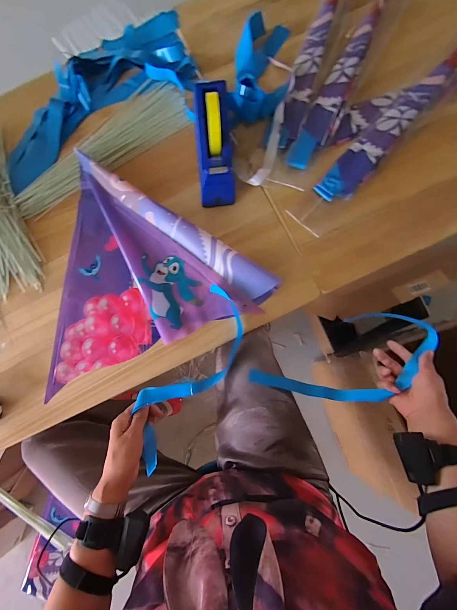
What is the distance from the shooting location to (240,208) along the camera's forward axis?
26.26 inches

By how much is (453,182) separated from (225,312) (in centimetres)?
57.0

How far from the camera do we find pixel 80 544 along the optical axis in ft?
1.05

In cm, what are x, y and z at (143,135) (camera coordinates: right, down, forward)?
(-20.2, -37.6, 70.6)

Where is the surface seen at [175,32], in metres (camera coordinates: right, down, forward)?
(-0.136, -0.631, 0.777)

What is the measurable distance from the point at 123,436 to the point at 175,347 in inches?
8.47

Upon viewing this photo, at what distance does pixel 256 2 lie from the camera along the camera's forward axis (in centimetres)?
80.1

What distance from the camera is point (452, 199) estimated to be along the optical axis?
68.9 centimetres

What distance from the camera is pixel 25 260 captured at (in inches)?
23.77

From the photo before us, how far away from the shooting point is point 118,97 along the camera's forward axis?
751 millimetres

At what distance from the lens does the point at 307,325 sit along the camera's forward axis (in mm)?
1120

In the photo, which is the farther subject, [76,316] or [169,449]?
[169,449]

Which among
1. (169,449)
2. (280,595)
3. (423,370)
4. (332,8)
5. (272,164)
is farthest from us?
(169,449)

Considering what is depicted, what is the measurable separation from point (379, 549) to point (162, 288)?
1195mm

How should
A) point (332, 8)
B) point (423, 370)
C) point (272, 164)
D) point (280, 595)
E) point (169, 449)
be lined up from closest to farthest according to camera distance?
point (280, 595), point (423, 370), point (272, 164), point (332, 8), point (169, 449)

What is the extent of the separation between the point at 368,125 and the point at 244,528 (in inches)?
31.28

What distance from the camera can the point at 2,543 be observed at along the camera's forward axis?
828 millimetres

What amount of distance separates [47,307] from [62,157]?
0.35 metres

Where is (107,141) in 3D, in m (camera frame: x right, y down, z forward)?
(-0.282, -0.359, 0.687)

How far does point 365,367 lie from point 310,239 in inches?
12.77

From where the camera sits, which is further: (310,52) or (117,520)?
(310,52)

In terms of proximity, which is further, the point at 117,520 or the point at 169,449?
the point at 169,449

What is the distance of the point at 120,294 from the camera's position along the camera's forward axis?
1.967 feet
